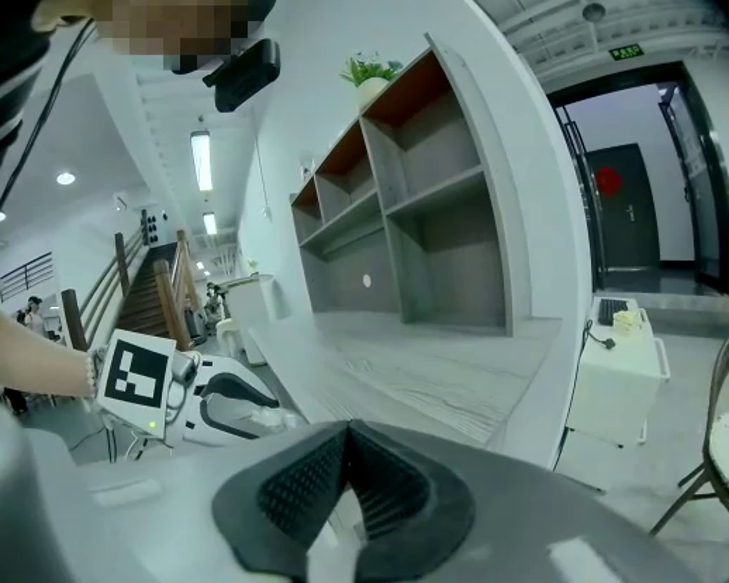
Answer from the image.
**what depth is the point at (x=182, y=169) at
Use metres.**
2.19 metres

**what depth is the point at (x=201, y=187) at
Use metres.**
2.39 metres

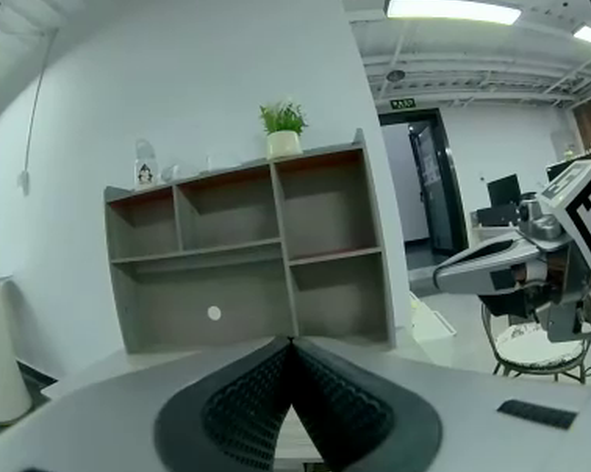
**what depth is the point at (x=290, y=189) at
Use metres.**
0.75 metres

**what depth is the point at (x=152, y=275) at
Use metres.**
0.82 metres

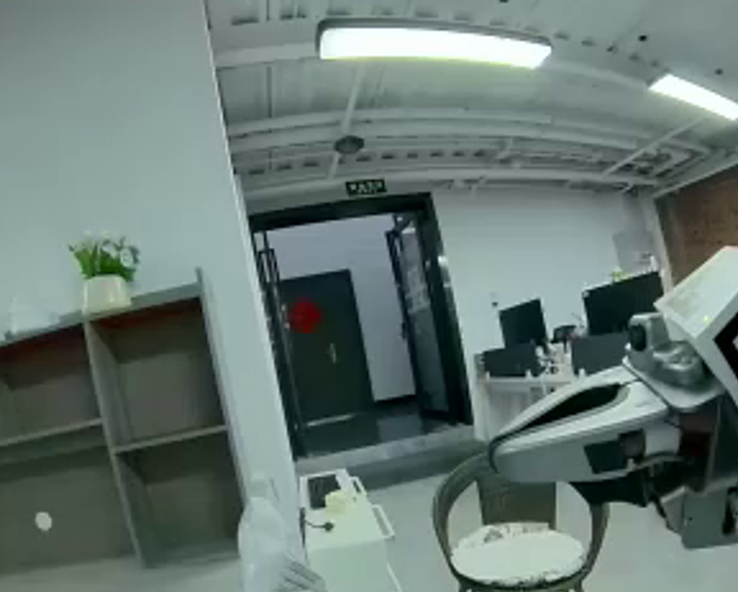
**what depth is the point at (x=459, y=326) at
Use metres.**
4.08 metres

**what depth is the point at (x=293, y=334) at
Use metres.**
3.94 metres

